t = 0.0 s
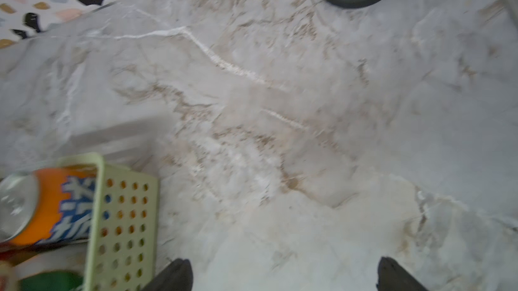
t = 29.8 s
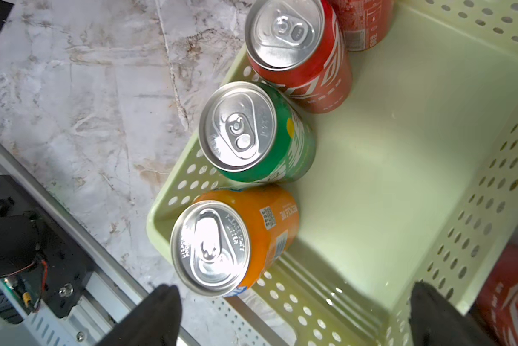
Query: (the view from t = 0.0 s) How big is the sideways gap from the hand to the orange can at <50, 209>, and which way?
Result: It comes to 19.7 centimeters left.
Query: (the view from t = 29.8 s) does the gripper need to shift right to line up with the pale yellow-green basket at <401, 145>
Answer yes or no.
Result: Yes.
